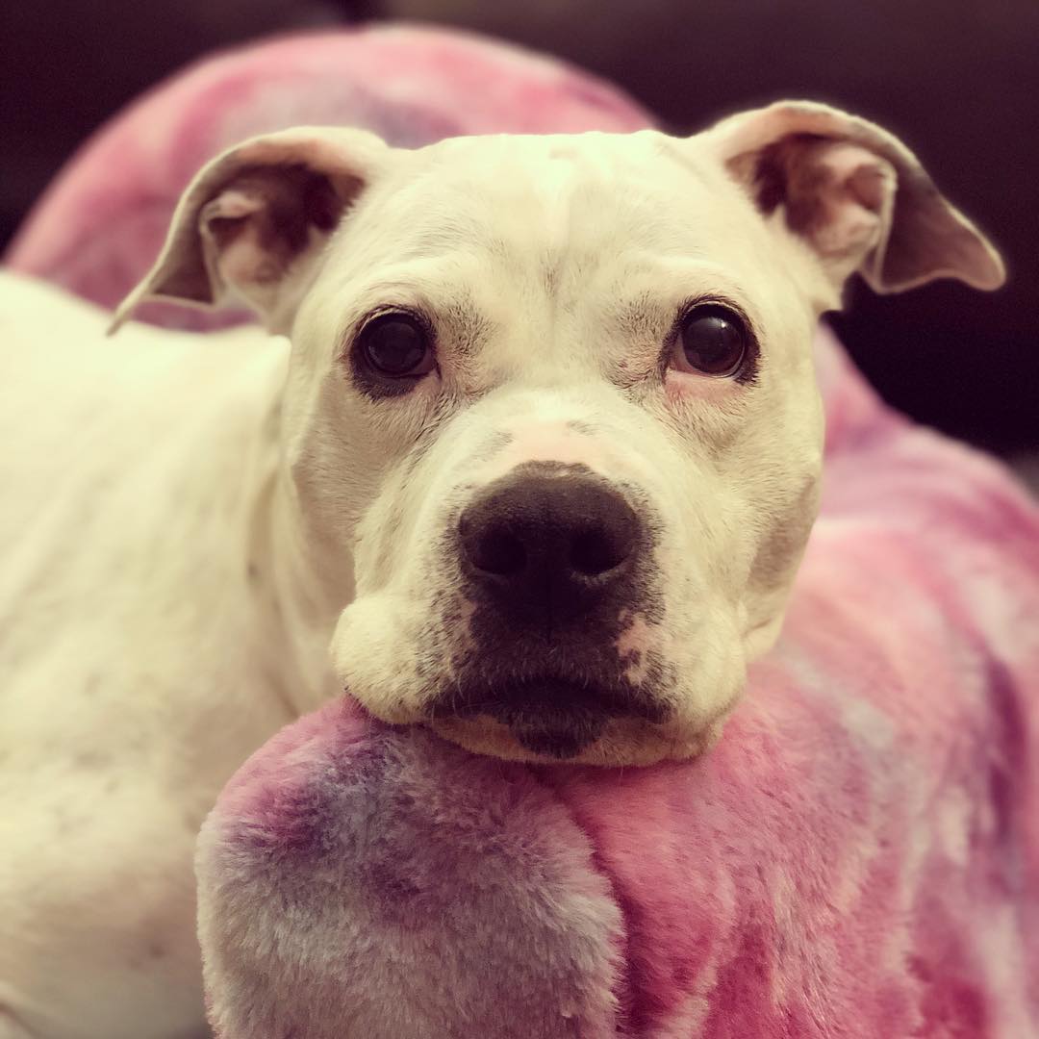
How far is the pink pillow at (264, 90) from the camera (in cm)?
59.1
